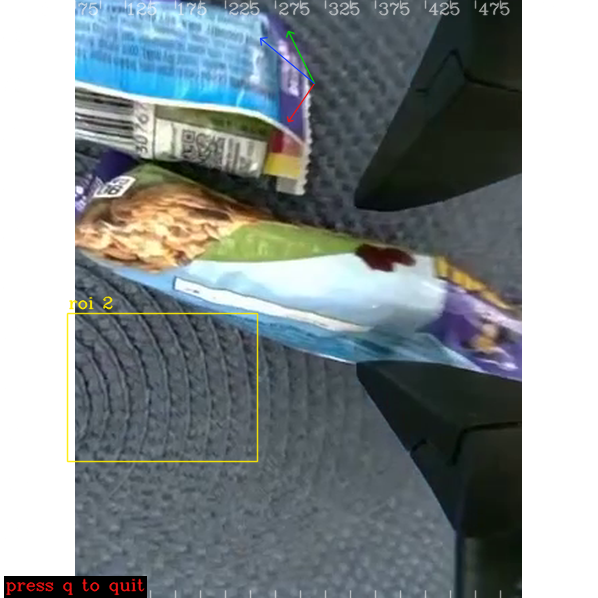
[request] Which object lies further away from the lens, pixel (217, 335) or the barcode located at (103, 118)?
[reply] Pixel (217, 335)
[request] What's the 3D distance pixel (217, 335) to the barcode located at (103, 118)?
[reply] ~6.0 cm
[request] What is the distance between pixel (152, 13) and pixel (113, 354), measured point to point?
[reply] ~8.3 cm
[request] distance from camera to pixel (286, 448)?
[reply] ~12.7 cm
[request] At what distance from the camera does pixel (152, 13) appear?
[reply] ~10.2 cm
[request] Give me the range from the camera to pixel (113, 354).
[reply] ~11.8 cm
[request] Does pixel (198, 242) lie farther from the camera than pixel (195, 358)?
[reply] No
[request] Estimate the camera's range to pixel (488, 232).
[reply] ~13.9 cm
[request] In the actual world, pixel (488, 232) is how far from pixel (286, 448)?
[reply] ~9.2 cm
